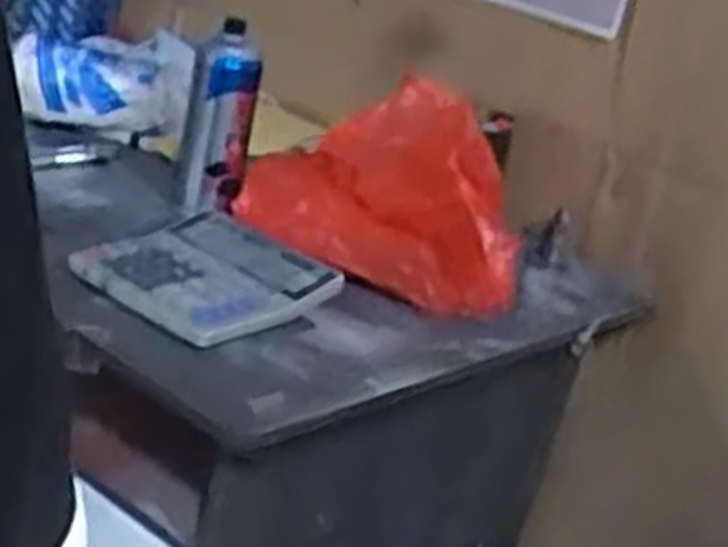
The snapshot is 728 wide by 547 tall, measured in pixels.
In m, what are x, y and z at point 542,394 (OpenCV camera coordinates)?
(0.187, 0.128, 1.326)

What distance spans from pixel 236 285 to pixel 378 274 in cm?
18.3

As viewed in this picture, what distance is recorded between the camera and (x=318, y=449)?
1.02 m

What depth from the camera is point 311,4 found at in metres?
1.67

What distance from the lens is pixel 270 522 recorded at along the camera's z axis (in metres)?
1.02

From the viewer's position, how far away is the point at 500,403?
1266 millimetres

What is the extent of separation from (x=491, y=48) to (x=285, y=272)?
60.7cm

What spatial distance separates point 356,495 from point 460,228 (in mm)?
269

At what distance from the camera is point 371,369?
3.275ft

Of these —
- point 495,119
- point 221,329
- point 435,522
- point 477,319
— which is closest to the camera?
point 221,329

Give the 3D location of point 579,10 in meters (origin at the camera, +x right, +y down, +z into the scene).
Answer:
(0.234, -0.288, 1.407)

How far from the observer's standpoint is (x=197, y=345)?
980mm

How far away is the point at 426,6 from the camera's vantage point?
1609 millimetres

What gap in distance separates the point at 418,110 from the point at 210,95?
0.20m

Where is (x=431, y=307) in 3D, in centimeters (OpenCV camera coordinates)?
(6.2, 3.1, 116.3)

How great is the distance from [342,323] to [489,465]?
33.7 cm

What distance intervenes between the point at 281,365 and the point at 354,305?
13.8 cm

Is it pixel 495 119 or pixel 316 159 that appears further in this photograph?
pixel 495 119

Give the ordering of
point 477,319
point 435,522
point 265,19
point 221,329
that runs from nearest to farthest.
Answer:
point 221,329 → point 477,319 → point 435,522 → point 265,19

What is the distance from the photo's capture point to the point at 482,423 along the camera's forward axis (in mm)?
1264

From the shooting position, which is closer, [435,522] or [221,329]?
[221,329]

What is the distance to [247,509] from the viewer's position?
98.9 centimetres

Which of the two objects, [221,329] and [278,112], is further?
[278,112]
